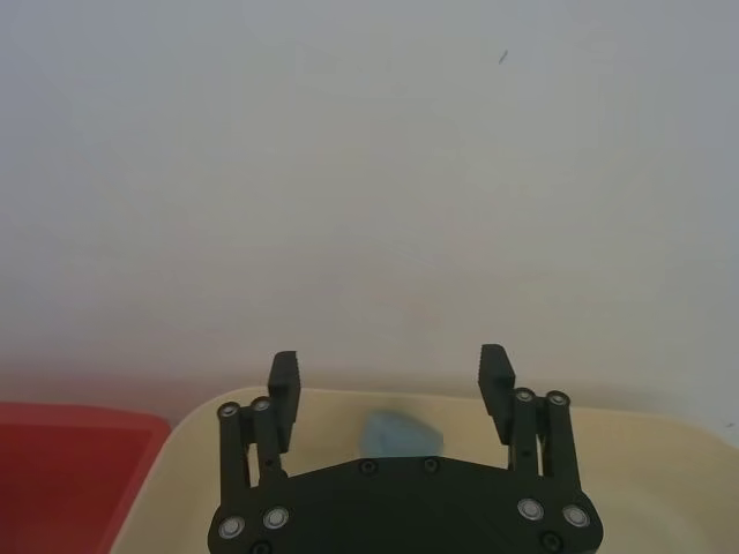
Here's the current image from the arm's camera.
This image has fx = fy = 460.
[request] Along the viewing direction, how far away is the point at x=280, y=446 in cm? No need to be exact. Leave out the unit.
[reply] 14
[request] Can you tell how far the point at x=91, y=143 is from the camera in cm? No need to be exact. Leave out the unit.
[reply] 21
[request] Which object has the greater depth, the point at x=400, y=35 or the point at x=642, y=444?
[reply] point at x=642, y=444
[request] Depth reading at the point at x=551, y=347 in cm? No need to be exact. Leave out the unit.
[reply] 27
